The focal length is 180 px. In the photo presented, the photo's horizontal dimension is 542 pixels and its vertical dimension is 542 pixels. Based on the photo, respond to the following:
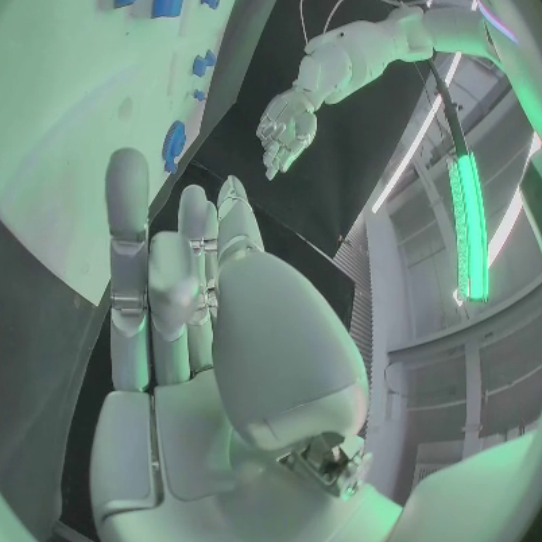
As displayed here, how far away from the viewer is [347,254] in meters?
1.66

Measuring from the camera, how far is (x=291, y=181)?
38.79 inches

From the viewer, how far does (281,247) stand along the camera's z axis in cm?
112.2

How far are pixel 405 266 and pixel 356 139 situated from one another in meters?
2.47

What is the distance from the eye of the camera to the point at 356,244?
1807 mm

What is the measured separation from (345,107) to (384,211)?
2410mm

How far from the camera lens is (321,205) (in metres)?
1.09

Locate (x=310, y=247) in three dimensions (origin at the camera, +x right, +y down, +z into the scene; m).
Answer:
(0.283, -0.131, 1.273)

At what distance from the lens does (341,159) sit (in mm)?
870

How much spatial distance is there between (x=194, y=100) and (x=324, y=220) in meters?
1.05

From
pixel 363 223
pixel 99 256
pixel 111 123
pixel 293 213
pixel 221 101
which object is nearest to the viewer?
pixel 111 123

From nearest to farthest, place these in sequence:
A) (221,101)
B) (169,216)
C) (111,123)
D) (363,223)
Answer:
(111,123), (221,101), (169,216), (363,223)

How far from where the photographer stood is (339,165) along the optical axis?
0.89 metres

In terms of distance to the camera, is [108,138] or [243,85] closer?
[108,138]

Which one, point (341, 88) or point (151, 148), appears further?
point (341, 88)

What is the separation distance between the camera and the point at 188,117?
27.3 cm

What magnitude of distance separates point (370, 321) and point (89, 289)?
1985mm

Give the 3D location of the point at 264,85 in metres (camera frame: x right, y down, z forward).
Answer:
(-0.007, -0.611, 0.594)

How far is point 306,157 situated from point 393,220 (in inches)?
103.20

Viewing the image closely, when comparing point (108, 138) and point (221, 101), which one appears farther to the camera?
point (221, 101)

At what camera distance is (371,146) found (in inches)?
31.23

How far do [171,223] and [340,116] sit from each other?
90.9 cm

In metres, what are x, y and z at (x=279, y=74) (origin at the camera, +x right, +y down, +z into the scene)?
(0.056, -0.625, 0.559)
